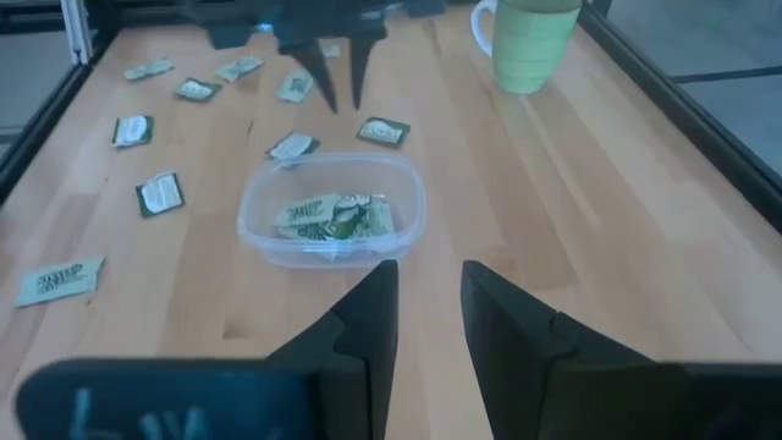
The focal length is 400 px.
[request] Before grasping the green mug, what lateral and vertical alignment move is needed?
[reply] Right by 13.8 cm, then up by 10.3 cm
[request] which way to nudge the arm for the whitish-green packet at 58,281, left or right
[reply] Left
[request] How far from the camera would you say the whitish-green packet at 58,281 is?
[reply] 32.0 cm
